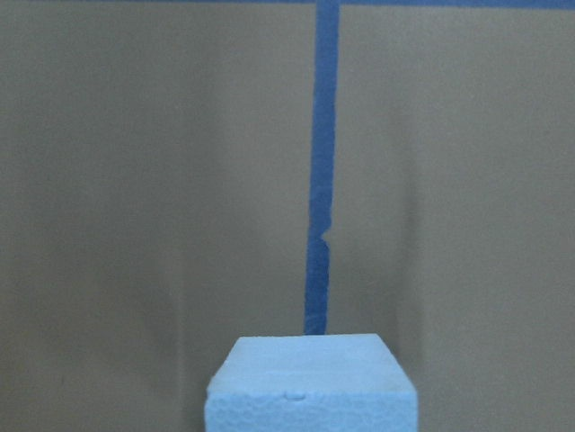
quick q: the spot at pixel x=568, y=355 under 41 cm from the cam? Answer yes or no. yes
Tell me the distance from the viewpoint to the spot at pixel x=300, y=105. approx. 18.0 cm
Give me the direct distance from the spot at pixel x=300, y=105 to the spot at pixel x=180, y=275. approx. 9.0 cm
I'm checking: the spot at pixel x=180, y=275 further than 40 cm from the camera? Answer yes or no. no
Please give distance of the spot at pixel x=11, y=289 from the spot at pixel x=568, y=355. approx. 24.4 cm
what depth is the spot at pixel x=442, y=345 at approx. 17.9 cm
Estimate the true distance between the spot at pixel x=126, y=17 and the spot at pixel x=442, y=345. approx. 19.7 cm
